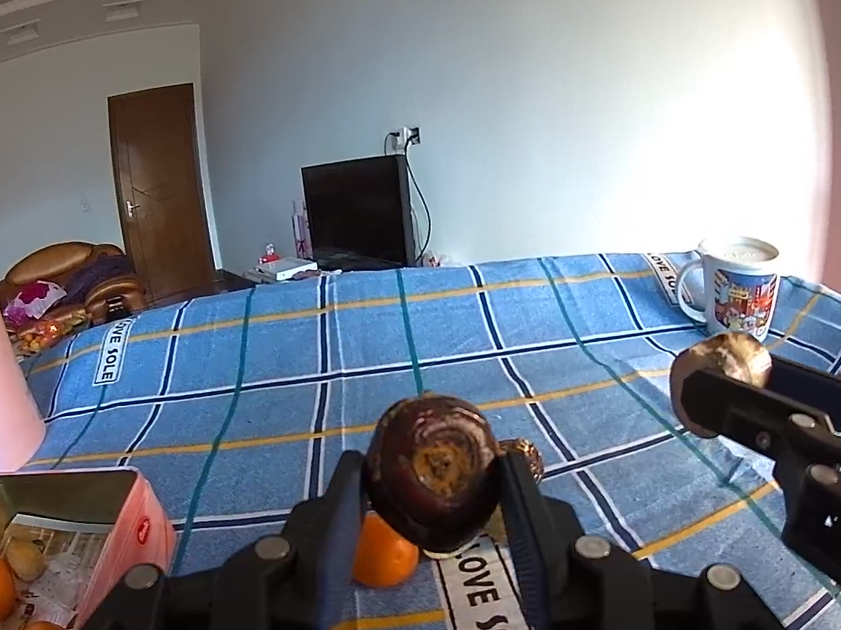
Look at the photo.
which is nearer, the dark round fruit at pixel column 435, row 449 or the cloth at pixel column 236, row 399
the dark round fruit
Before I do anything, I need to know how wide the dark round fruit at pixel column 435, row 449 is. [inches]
1.3 in
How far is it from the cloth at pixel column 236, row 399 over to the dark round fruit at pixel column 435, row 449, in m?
0.290 m
